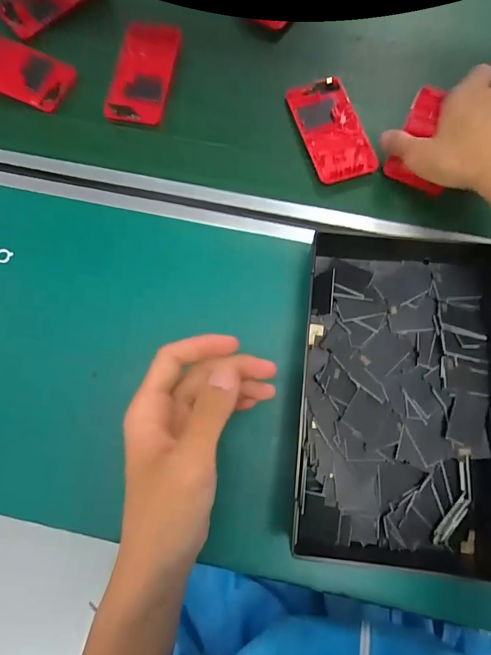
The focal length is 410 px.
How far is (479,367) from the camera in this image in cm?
34.1

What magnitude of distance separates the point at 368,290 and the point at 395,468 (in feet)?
0.49

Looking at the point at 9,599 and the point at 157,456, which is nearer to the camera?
the point at 157,456

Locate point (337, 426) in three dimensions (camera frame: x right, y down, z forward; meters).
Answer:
(0.073, 0.078, 0.325)

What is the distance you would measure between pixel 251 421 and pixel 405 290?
180 millimetres

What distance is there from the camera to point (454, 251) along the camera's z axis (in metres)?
0.37

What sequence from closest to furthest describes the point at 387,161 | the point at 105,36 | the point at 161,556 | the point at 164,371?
the point at 161,556 → the point at 164,371 → the point at 387,161 → the point at 105,36

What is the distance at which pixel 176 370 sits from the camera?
0.27 meters

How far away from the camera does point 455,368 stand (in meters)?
0.34

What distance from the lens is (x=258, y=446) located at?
35.6 cm

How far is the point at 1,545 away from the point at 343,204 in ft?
5.20

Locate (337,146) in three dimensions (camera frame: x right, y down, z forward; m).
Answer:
(0.095, -0.187, 0.424)

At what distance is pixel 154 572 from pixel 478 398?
275 millimetres

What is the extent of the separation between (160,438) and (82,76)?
0.52 meters

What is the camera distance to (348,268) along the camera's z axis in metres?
0.38

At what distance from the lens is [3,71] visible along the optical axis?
0.45 m

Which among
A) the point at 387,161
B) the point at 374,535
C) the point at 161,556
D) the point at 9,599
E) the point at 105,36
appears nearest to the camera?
the point at 161,556

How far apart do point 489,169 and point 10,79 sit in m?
0.49

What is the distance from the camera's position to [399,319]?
360 mm

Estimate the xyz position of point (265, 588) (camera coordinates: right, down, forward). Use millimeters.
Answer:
(18, 230, 363)

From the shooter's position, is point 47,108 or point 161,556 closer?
point 161,556

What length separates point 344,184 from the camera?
1.401 feet
